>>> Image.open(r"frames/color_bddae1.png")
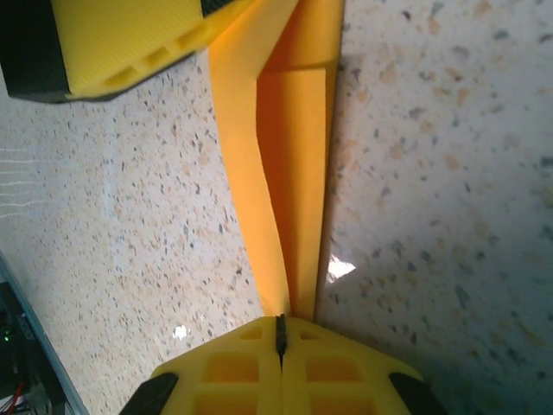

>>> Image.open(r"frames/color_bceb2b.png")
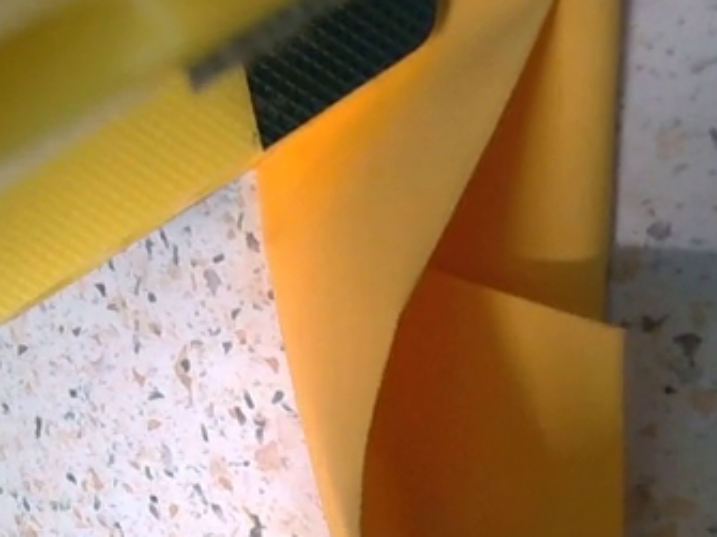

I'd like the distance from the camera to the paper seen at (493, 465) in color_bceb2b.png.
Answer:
0.082 metres
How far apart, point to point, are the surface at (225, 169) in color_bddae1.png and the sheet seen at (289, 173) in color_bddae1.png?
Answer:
0.026 metres
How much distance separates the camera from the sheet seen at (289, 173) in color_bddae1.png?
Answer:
0.085 metres
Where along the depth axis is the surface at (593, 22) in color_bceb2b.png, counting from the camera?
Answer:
0.076 metres
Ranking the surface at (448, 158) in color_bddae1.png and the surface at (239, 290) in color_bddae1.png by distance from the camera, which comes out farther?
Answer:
the surface at (239, 290) in color_bddae1.png
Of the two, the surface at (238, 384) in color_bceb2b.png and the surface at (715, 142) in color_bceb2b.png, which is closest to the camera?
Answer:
the surface at (715, 142) in color_bceb2b.png
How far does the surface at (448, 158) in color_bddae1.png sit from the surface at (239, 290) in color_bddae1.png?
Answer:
0.073 metres
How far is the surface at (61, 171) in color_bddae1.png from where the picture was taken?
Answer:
0.217 metres
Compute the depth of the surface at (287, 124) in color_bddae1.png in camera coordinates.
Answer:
0.083 metres
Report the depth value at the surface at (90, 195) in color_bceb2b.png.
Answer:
0.086 metres
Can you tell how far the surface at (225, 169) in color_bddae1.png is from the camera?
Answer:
0.102 metres
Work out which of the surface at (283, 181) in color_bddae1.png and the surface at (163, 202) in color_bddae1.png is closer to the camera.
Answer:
the surface at (283, 181) in color_bddae1.png
